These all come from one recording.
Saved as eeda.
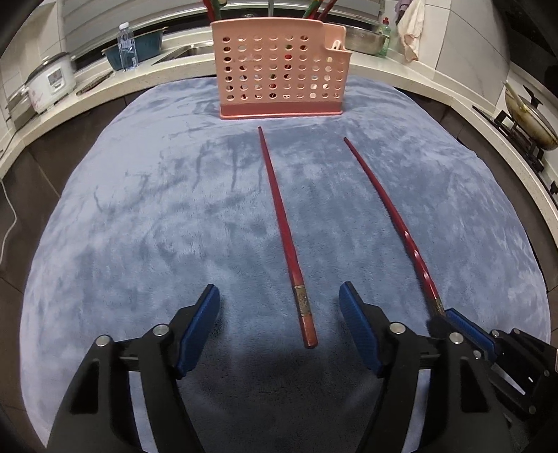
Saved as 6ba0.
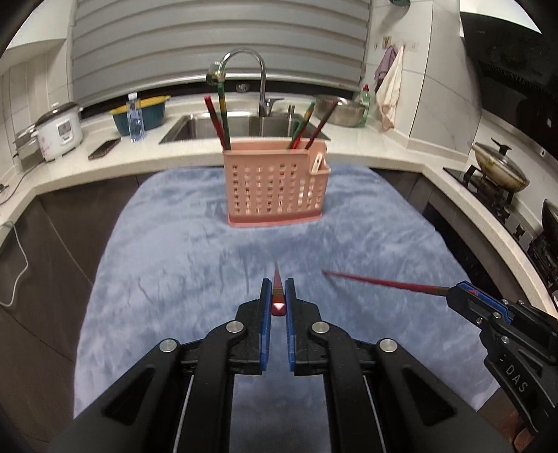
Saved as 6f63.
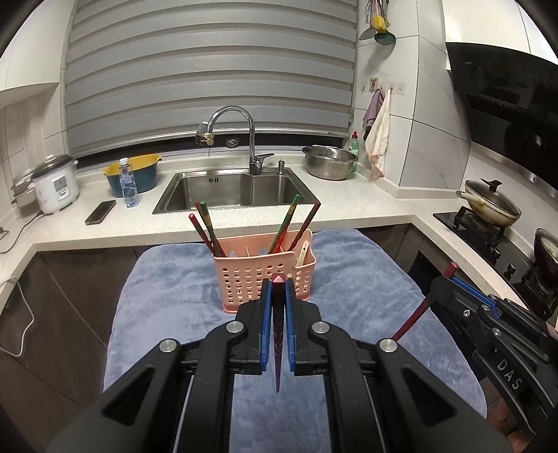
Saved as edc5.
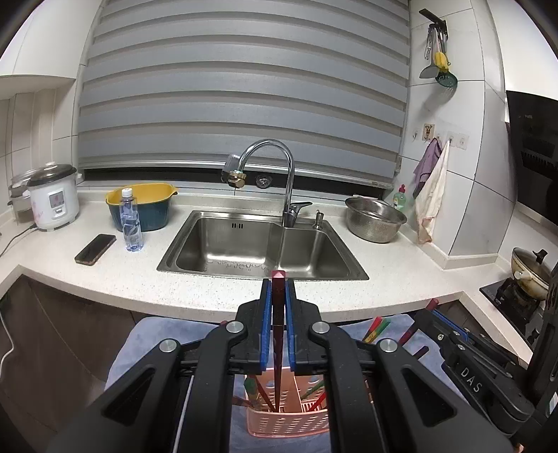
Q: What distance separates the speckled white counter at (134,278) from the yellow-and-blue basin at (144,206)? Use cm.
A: 24.6 cm.
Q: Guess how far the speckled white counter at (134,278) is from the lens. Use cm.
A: 43.6 cm.
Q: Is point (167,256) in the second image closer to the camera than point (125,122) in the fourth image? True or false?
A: True.
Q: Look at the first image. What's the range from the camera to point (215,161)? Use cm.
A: 21.3 cm.
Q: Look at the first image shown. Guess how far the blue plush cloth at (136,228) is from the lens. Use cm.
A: 15.9 cm.
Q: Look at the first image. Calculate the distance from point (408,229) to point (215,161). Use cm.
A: 19.8 cm.
